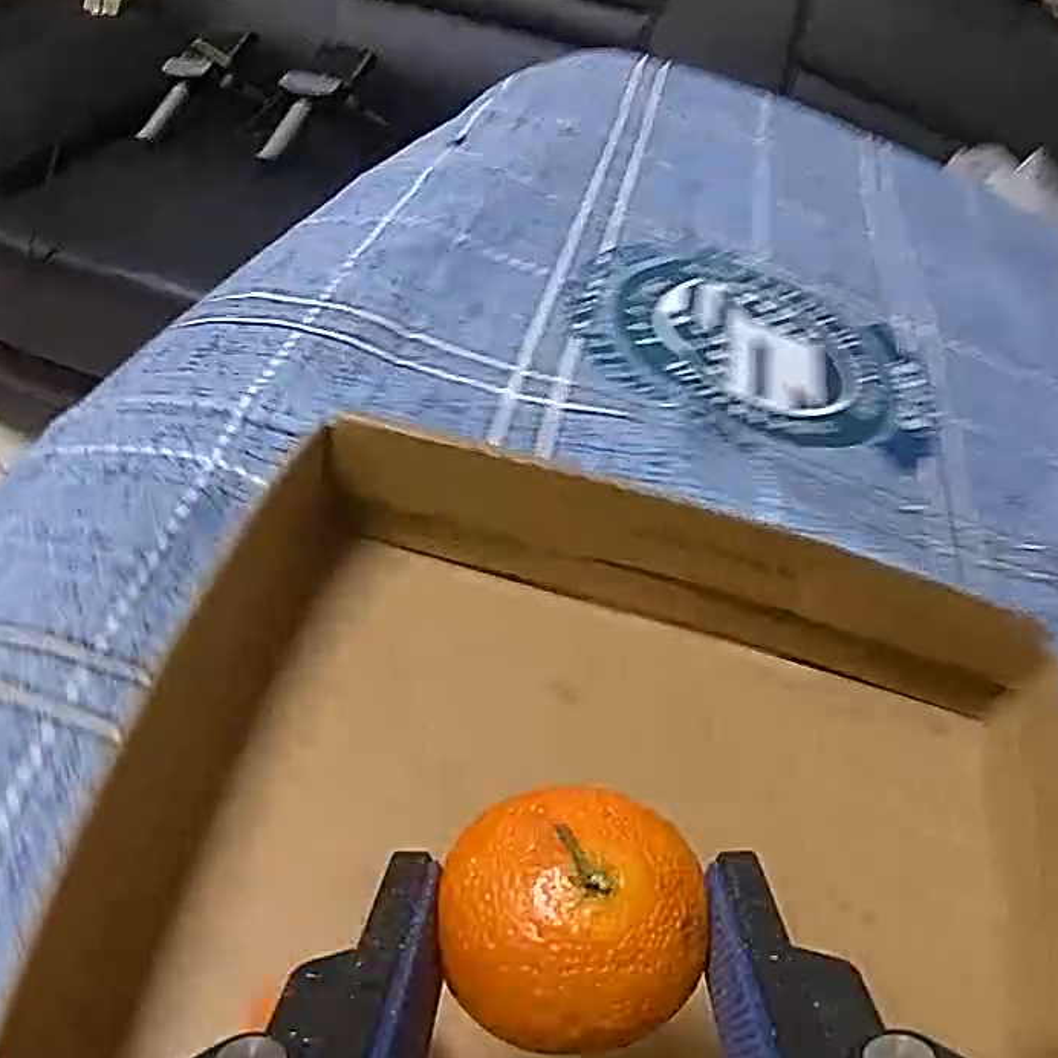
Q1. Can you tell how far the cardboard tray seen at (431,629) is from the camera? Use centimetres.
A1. Estimated at 23.2 cm.

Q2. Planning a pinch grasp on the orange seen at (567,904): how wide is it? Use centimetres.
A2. It's about 3.2 cm across.

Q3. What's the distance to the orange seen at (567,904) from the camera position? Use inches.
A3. 4.1 in.

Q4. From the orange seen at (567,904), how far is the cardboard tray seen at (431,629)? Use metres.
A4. roughly 0.136 m

